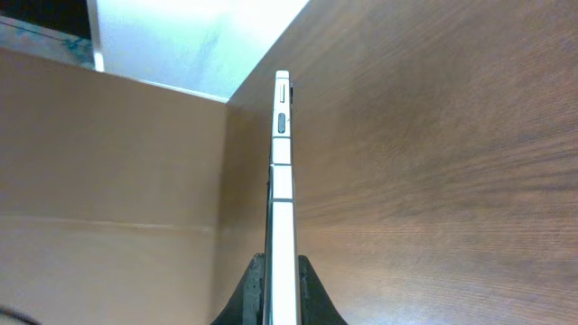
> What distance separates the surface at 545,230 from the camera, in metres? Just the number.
0.195
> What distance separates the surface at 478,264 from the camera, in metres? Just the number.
0.228
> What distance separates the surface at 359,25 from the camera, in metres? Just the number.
0.418
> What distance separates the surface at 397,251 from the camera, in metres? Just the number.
0.297
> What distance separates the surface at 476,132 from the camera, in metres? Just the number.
0.247
